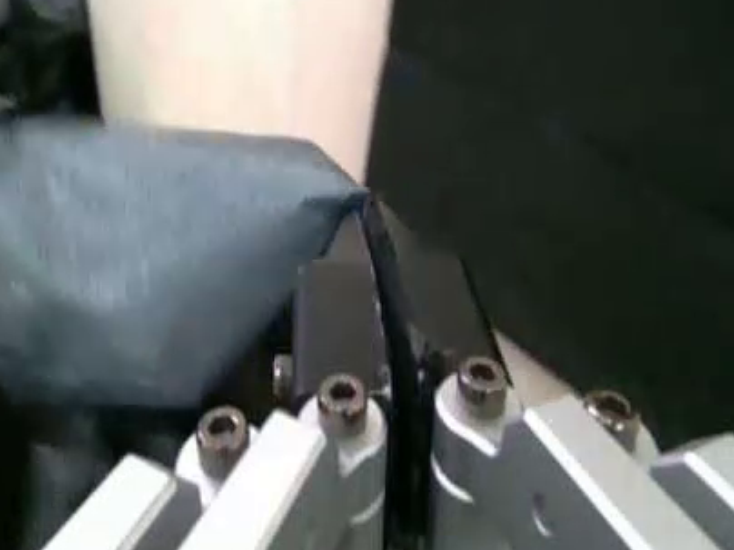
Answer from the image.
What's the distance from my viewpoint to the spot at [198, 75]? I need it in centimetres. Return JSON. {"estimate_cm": 56.0}
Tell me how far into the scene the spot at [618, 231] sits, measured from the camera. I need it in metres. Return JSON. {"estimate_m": 0.326}
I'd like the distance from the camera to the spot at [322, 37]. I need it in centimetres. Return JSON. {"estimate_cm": 45.0}
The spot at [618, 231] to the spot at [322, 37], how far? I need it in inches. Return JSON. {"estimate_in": 9.4}
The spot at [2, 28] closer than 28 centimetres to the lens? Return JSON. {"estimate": false}
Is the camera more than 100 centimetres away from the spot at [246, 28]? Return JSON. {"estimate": false}
